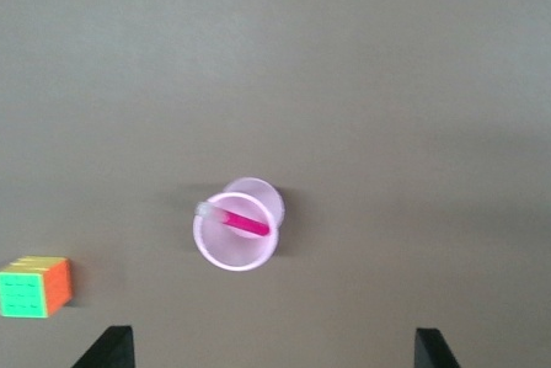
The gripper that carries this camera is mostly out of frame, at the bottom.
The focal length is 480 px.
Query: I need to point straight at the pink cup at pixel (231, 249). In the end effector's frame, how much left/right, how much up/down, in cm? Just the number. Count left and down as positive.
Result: [7.7, 5.9]
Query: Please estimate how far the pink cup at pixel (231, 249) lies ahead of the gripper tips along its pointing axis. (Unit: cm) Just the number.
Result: 40.1
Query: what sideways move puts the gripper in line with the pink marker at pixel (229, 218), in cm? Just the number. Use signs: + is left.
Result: 8.1
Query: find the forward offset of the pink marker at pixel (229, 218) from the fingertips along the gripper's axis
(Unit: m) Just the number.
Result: 0.410
